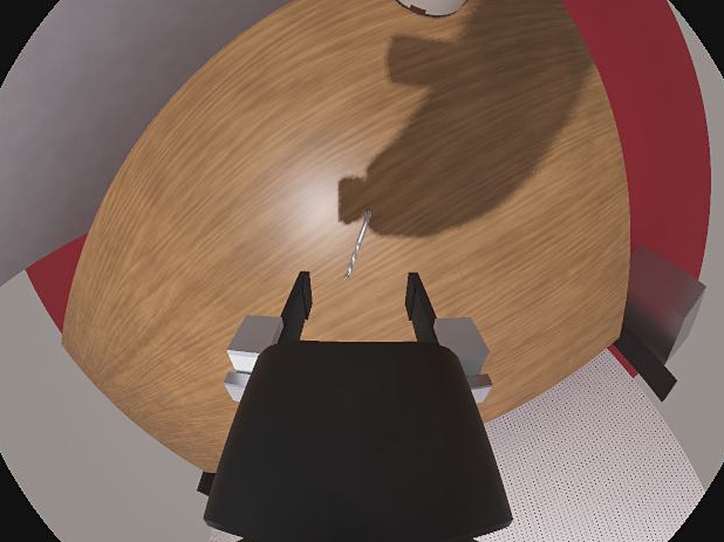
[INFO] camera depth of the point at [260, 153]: 18.9 cm.
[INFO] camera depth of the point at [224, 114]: 17.1 cm.
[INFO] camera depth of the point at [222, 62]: 14.8 cm.
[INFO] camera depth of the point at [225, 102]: 16.6 cm.
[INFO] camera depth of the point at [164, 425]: 42.4 cm.
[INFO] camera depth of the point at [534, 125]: 17.3 cm.
